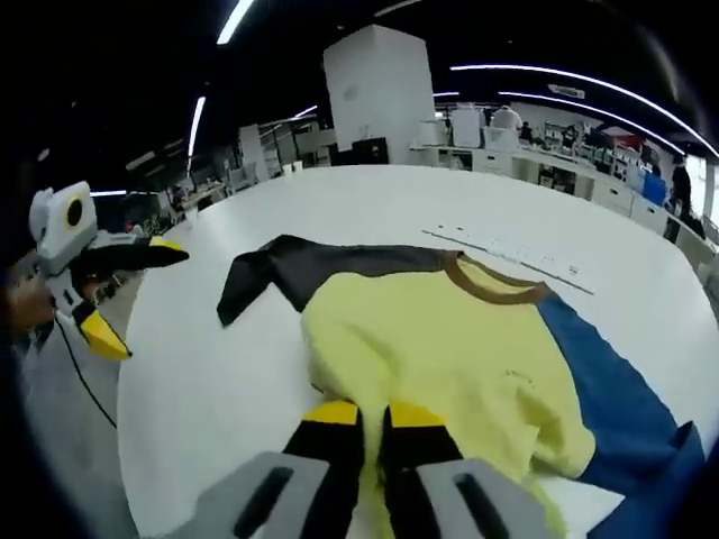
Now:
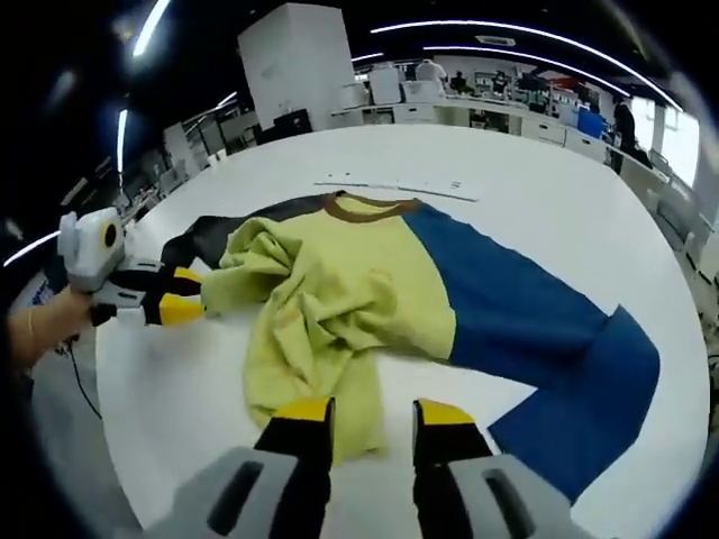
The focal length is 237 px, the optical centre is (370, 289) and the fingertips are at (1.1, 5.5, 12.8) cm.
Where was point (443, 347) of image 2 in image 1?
[578, 469]
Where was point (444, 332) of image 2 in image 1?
[583, 456]
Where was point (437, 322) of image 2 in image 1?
[580, 447]
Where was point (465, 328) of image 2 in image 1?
[600, 453]
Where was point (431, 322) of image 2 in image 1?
[572, 444]
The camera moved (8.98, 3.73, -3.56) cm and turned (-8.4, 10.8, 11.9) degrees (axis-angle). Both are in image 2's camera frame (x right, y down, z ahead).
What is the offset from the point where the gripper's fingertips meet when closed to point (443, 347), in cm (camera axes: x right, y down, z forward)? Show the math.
Match in image 1: (578, 469)
Lens distortion: too large to triangulate
Depth ≈ 14.6 cm
Right of the camera ≈ 4.8 cm
Down from the camera ≈ 3.8 cm
From the fingertips = (right, down, depth) − fingertips = (4.8, 3.8, 14.6) − (1.1, 5.5, 12.8) = (3.7, -1.7, 1.8) cm
Between the fingers? no
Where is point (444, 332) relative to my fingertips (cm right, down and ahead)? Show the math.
Match in image 1: (583, 456)
Lens distortion: too large to triangulate
Depth ≈ 14.7 cm
Right of the camera ≈ 4.8 cm
Down from the camera ≈ 2.8 cm
From the fingertips = (right, down, depth) − fingertips = (4.8, 2.8, 14.7) − (1.1, 5.5, 12.8) = (3.7, -2.7, 1.9) cm
Between the fingers? no
